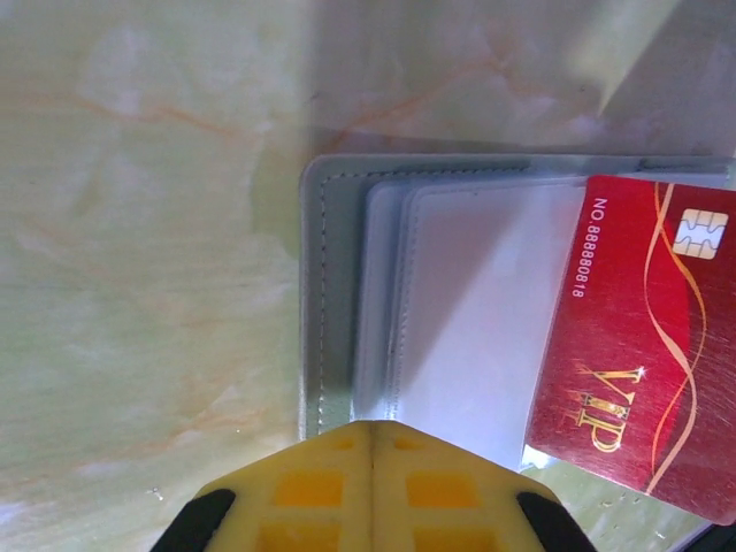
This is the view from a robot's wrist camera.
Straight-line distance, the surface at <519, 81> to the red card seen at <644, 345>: 0.071 metres.
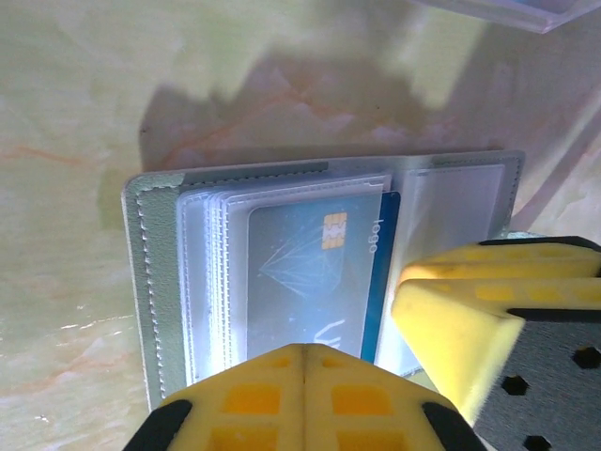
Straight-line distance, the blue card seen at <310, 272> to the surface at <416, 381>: 0.108 metres.
